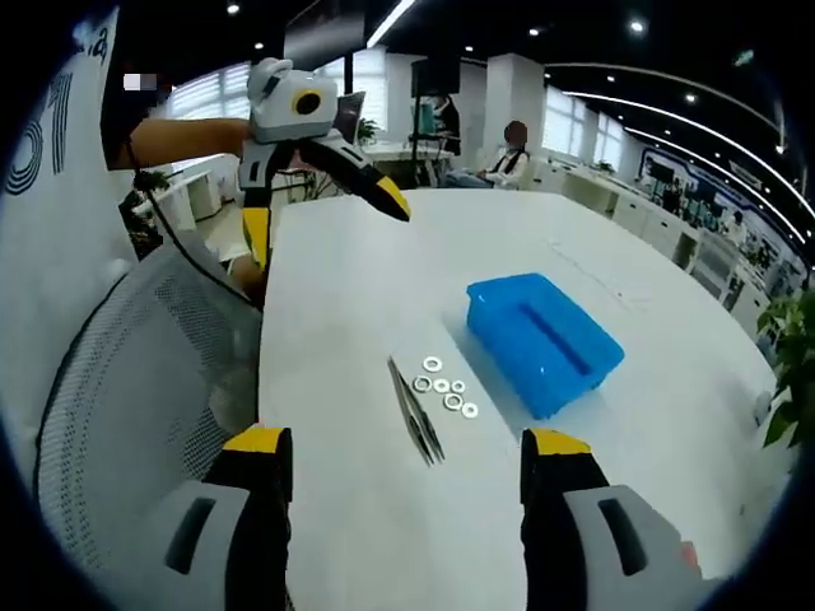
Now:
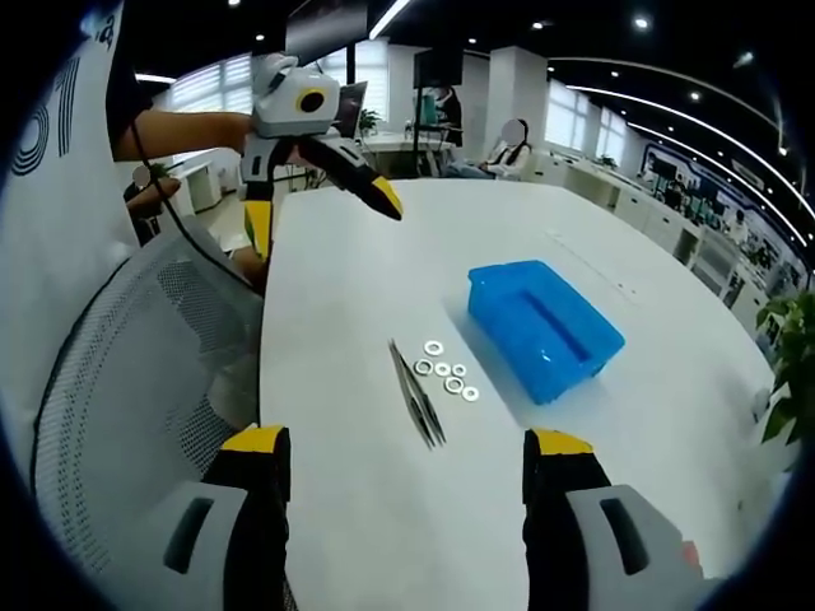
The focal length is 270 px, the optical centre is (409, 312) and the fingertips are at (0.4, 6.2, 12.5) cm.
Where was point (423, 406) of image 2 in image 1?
[422, 423]
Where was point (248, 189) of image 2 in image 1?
[246, 195]
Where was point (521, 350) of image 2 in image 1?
[520, 365]
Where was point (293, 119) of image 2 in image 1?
[290, 122]
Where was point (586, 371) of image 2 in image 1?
[586, 384]
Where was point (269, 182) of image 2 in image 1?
[267, 188]
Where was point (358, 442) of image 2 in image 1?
[357, 459]
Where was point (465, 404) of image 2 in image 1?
[464, 421]
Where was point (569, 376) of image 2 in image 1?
[569, 390]
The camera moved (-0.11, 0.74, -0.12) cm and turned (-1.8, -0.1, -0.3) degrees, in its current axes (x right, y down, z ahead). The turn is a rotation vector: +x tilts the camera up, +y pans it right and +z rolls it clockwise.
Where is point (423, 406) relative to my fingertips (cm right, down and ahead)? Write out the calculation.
In image 1: (422, 423)
Lens distortion: small
Corrected for the turn = (422, 423) rotated by (1.8, 0.1, 0.3) degrees = (422, 413)
Disparity in y = 413 - 406 = 7 px, too small to triangulate
Depth by eye ≈ 22.7 cm
Right of the camera ≈ 1.2 cm
Down from the camera ≈ 8.3 cm
Offset = (right, down, depth) - fingertips = (1.2, 8.3, 22.7) - (0.4, 6.2, 12.5) = (0.8, 2.1, 10.2) cm
Is that point where the fingertips would close? no
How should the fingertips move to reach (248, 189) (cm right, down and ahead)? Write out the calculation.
In image 1: (246, 195)
Lens distortion: too large to triangulate
Depth by eye ≈ 17.6 cm
Right of the camera ≈ -13.2 cm
Down from the camera ≈ -10.1 cm
Offset = (right, down, depth) - fingertips = (-13.2, -10.1, 17.6) - (0.4, 6.2, 12.5) = (-13.6, -16.3, 5.1) cm
Is that point where the fingertips would close? no
